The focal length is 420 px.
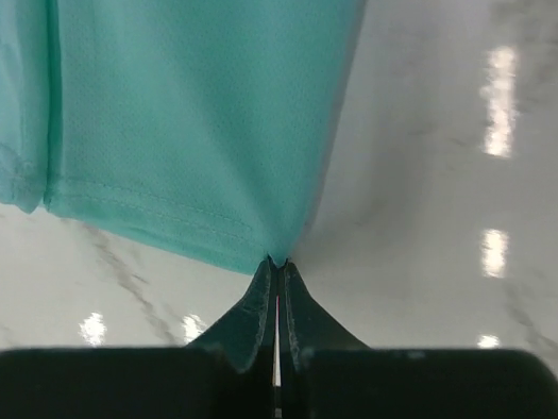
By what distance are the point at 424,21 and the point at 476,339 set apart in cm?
10.4

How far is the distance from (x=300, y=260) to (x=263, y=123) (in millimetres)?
50

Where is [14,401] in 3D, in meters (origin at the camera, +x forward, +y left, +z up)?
(0.031, 0.020, -0.015)

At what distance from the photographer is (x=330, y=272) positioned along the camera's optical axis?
0.148 metres

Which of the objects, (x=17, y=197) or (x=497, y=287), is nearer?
(x=497, y=287)

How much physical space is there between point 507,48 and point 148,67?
105 mm

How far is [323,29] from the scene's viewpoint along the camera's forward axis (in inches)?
4.59

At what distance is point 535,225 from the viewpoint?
12.2cm

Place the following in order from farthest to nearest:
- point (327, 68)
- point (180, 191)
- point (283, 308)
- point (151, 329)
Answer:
1. point (151, 329)
2. point (180, 191)
3. point (327, 68)
4. point (283, 308)

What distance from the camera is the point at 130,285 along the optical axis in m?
0.179

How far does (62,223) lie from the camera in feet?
0.581

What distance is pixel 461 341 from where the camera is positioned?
143 mm

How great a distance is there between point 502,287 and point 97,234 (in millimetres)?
154

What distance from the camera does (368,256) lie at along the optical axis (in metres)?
0.141

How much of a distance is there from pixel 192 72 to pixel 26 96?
6.5cm

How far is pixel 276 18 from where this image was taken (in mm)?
118

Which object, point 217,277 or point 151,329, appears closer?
point 217,277

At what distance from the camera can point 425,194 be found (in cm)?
12.8

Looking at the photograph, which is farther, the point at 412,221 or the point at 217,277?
the point at 217,277

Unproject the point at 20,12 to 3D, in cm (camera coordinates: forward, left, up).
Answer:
(13.6, 8.4, 6.4)

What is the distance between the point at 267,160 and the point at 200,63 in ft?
0.119

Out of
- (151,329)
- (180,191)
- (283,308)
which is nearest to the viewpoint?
(283,308)

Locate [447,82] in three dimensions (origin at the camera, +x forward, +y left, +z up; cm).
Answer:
(11.5, -4.7, 3.5)
